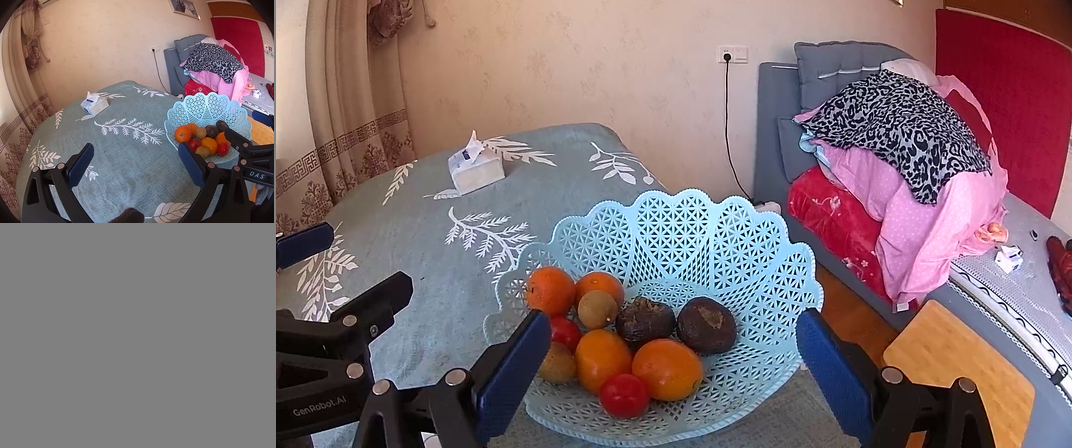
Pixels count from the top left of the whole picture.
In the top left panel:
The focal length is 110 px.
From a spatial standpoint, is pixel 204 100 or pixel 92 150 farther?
pixel 204 100

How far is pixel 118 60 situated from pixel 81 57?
46.3 centimetres

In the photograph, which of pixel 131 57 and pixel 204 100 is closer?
pixel 204 100

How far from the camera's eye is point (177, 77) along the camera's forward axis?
1.470 meters

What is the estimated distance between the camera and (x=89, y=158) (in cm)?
9.5

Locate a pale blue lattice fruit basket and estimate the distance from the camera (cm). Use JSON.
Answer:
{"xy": [207, 107], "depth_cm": 25.6}

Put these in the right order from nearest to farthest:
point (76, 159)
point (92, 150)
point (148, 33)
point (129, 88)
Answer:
point (76, 159) < point (92, 150) < point (129, 88) < point (148, 33)

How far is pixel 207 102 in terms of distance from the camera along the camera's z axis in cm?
25.8

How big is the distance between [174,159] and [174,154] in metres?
0.015

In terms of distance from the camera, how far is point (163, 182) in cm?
16.2

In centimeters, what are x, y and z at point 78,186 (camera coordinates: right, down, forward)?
(-14.1, 17.9, 18.3)

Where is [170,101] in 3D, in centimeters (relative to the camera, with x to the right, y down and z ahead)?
(12.9, -4.4, 37.6)

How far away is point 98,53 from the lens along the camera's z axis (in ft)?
3.403

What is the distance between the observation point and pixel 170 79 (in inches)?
62.89

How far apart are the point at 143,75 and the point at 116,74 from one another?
395 millimetres

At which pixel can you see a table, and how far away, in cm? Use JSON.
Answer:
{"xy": [119, 163], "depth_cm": 22.8}

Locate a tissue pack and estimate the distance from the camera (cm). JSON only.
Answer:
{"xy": [95, 105], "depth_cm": 42.9}

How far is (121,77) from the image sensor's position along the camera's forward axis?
50.67 inches

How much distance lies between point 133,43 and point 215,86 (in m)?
1.166

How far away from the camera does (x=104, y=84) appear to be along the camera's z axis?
122.1 centimetres
